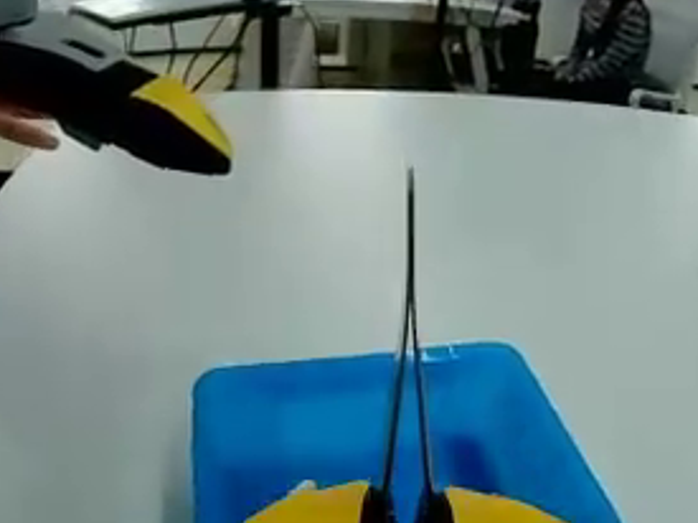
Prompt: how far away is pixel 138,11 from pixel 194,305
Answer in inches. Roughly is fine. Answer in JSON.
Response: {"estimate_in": 20}

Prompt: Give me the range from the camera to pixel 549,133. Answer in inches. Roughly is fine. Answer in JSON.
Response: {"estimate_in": 24}

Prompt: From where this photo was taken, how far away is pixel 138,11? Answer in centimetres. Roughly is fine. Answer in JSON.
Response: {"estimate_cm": 62}

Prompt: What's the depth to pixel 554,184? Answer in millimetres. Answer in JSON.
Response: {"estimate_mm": 471}

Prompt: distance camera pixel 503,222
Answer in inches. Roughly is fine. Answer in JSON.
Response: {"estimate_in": 16}

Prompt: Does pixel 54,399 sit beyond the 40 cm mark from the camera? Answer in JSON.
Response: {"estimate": false}

